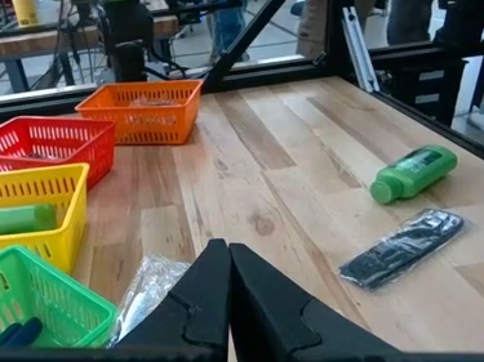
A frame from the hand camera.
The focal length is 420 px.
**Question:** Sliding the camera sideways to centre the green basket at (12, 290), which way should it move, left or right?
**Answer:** left

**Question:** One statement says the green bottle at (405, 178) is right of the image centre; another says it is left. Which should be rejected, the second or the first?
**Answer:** the second

